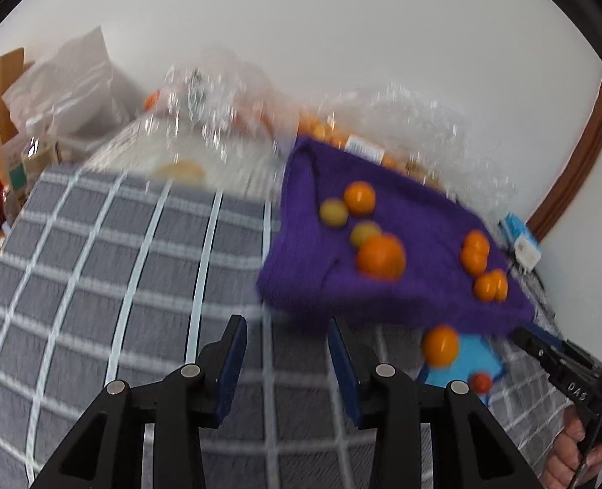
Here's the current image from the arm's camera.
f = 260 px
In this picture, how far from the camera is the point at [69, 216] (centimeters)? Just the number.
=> 12.8
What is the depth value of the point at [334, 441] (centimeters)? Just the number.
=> 10.9
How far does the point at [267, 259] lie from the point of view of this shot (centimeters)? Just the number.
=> 12.6
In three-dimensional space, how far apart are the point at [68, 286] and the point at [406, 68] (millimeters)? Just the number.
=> 525
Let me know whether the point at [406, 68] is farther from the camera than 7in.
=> Yes.
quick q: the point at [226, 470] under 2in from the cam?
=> No.
